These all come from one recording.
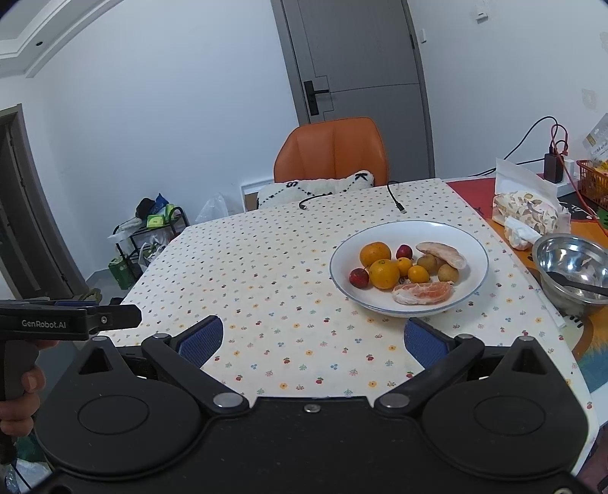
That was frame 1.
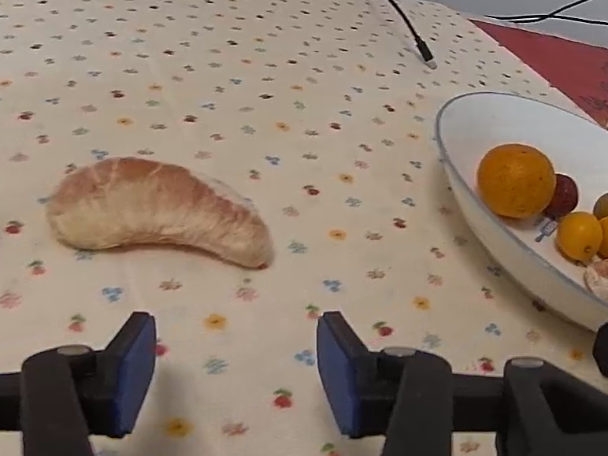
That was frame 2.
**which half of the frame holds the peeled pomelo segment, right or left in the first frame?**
right

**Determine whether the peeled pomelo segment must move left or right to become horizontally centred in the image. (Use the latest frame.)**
right

